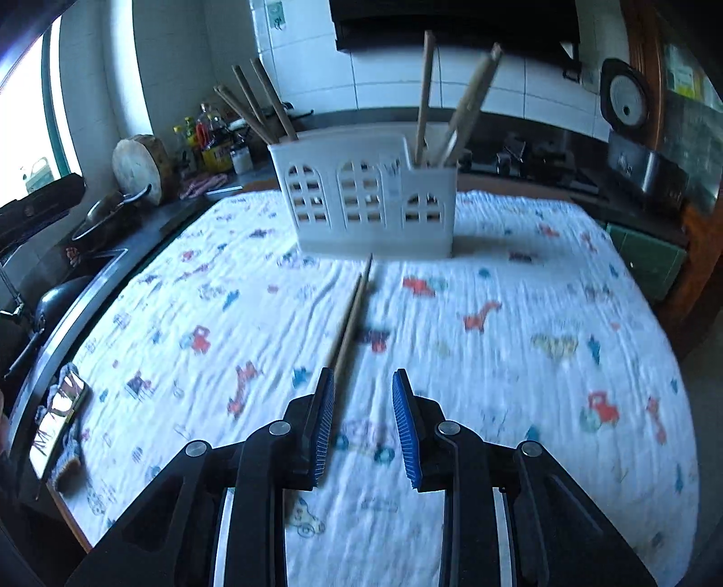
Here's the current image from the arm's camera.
Query: What distance is point [147, 417] from the camera at?
Result: 189 mm
Query: Estimate the distance that separates point [416, 286] and point [300, 483].
Result: 234 mm
Query: What's the distance from my viewpoint to point [317, 126]?
Result: 955 mm
Query: Which one is deeper in the image, point [513, 184] or point [501, 389]?
Result: point [513, 184]
